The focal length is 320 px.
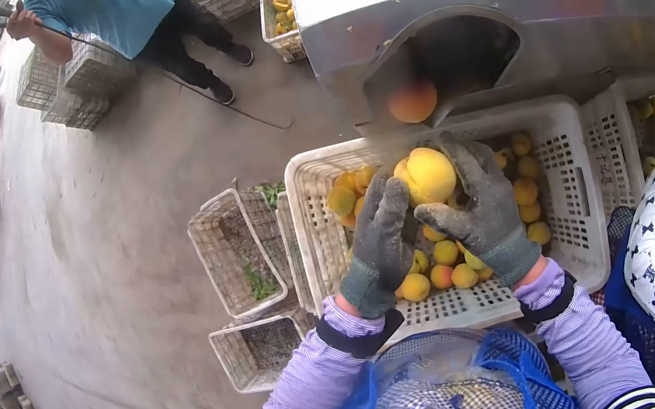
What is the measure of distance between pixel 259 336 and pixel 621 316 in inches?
68.88

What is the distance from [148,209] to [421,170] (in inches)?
77.86

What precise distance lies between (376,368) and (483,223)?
289mm

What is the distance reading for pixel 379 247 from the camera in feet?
0.997

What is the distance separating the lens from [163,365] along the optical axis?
1.969 m

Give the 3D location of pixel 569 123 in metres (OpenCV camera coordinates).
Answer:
(0.418, -0.145, 0.433)

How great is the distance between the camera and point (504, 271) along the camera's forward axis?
0.920 ft

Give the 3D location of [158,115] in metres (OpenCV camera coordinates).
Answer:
(-1.110, -0.554, 1.807)

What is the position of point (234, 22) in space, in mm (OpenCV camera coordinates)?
(-593, -1051, 1625)

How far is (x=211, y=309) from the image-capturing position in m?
1.854

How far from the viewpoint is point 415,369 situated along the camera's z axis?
0.349 meters

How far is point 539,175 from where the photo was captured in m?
0.616

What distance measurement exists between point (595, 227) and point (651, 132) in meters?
0.514

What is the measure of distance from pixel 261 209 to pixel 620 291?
4.757 feet

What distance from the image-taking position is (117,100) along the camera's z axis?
1.893 metres

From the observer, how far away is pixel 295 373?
0.339 meters

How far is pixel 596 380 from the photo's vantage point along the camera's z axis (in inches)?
8.49
